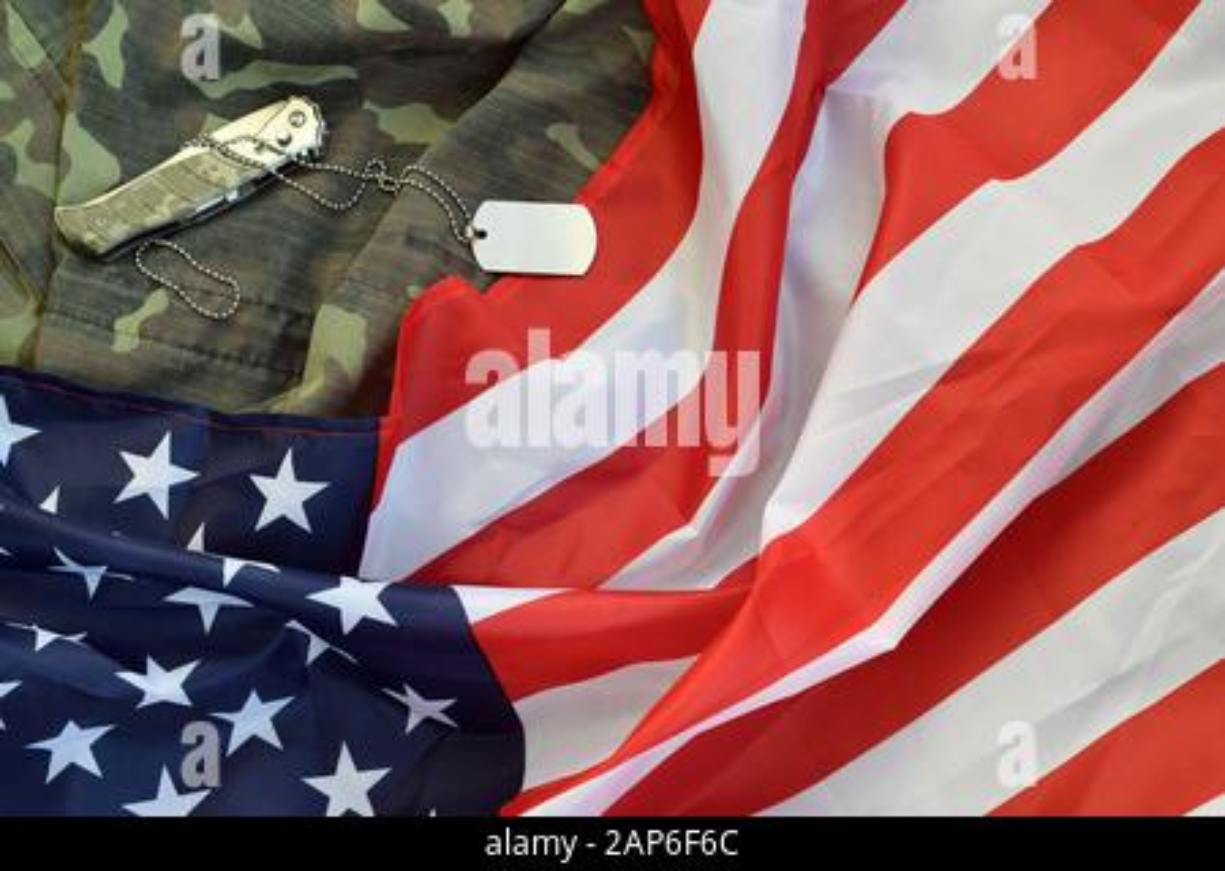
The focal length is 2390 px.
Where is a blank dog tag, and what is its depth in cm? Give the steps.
Position in the image: (534, 238)
Edges: (477, 235), (597, 240)
Apparent size = sqrt((597 - 477)^2 + (240 - 235)^2) = 120 px
Real size ≈ 4.9 cm
Depth = focal length * real size / apparent size = 2390 * 4.9 / 120 = 97.6 cm
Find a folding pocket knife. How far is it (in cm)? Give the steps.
Position in the image: (197, 181)
Edges: (69, 243), (322, 115)
Apparent size = sqrt((322 - 69)^2 + (243 - 115)^2) = 284 px
Real size ≈ 11.6 cm
Depth = focal length * real size / apparent size = 2390 * 11.6 / 284 = 97.6 cm
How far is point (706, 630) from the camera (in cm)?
93.3
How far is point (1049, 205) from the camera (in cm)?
94.9
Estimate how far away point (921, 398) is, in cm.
92.7
